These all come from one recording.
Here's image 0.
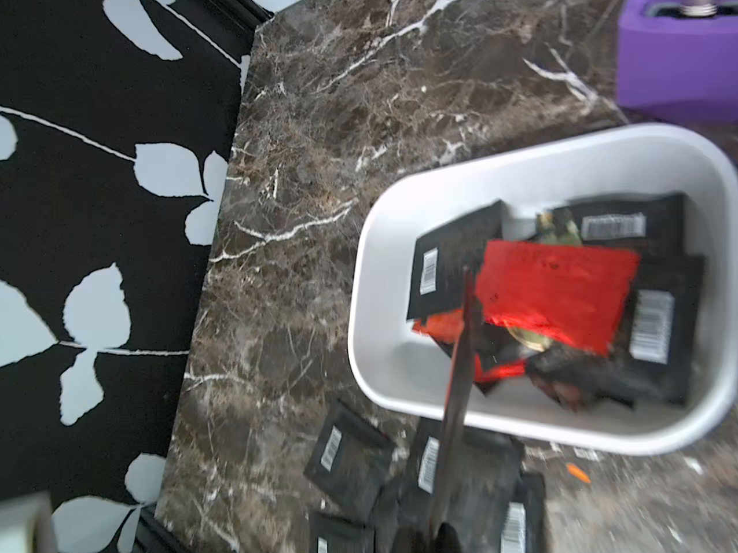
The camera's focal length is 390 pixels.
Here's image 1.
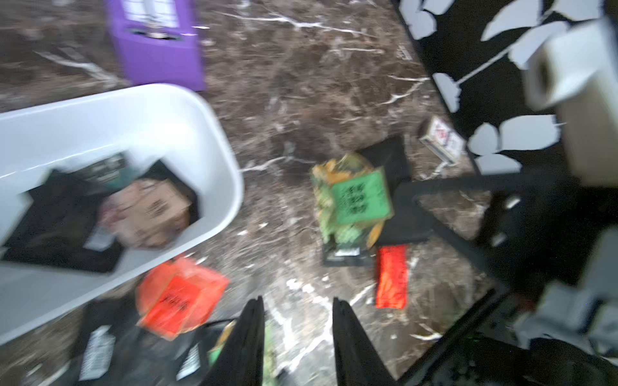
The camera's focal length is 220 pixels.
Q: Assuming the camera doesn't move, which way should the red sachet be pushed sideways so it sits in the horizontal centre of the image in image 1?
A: Right
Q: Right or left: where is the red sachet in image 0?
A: Right
